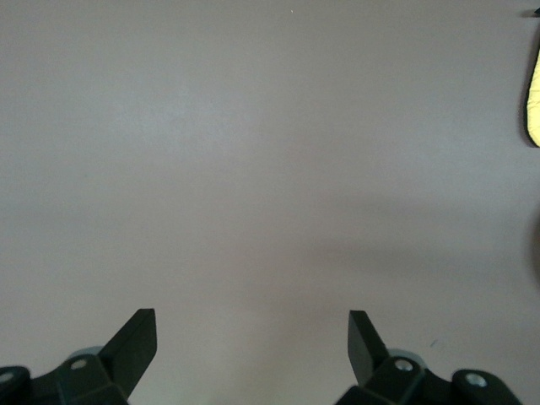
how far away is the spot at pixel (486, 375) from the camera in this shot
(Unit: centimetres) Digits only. 9.7
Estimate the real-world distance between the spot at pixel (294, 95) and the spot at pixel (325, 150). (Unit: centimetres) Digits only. 11.3
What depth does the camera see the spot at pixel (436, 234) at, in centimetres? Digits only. 61.6
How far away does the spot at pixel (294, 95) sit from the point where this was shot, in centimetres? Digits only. 58.8
